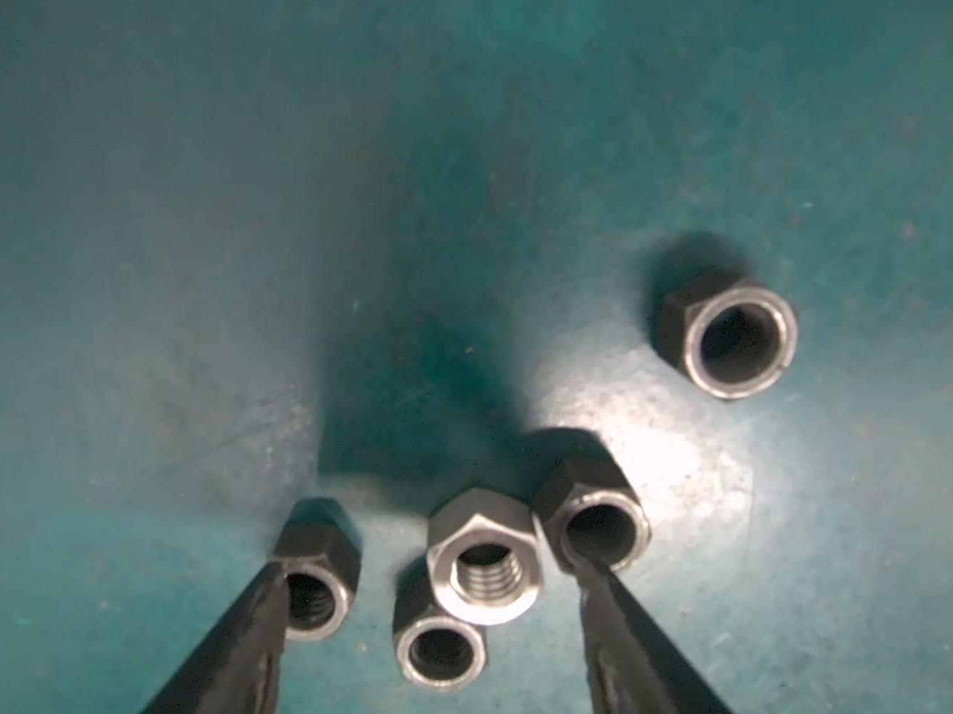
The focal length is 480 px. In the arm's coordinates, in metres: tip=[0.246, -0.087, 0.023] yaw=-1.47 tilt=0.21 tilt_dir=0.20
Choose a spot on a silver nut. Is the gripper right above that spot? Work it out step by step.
Silver nut: at (484, 555)
Spot straight below the gripper: (429, 570)
Error right in the image ≈ 0.013 m
Error up in the image ≈ -0.003 m
Image right, in the arm's axes = (cos(yaw), sin(yaw)) = (cos(-1.47), sin(-1.47)) = (0.101, -0.995)
Image up, in the arm's axes = (-sin(yaw), cos(yaw)) = (0.995, 0.101)
Move = error right · image right + error up · image up = 0.013 · (0.101, -0.995) + (-0.003) · (0.995, 0.101) = (-0.002, -0.013) m
New position = tip + move = (0.246, -0.087) + (-0.002, -0.013) = (0.244, -0.100) m
Distance to move = √((-0.002)² + (-0.013)²) = 0.013 m
Lined up (within 0.02 m)? 0.013 < 0.02, so yes
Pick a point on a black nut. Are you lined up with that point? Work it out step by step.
Black nut: at (440, 647)
Spot straight below the gripper: (429, 570)
Error right in the image ≈ 0.003 m
Error up in the image ≈ -0.024 m
Image right, in the arm's axes = (cos(yaw), sin(yaw)) = (cos(-1.47), sin(-1.47)) = (0.101, -0.995)
Image up, in the arm's axes = (-sin(yaw), cos(yaw)) = (0.995, 0.101)
Move = error right · image right + error up · image up = 0.003 · (0.101, -0.995) + (-0.024) · (0.995, 0.101) = (-0.024, -0.005) m
New position = tip + move = (0.246, -0.087) + (-0.024, -0.005) = (0.222, -0.092) m
Distance to move = √((-0.024)² + (-0.005)²) = 0.025 m
Lined up (within 0.02 m)? 0.025 ≥ 0.02, so no
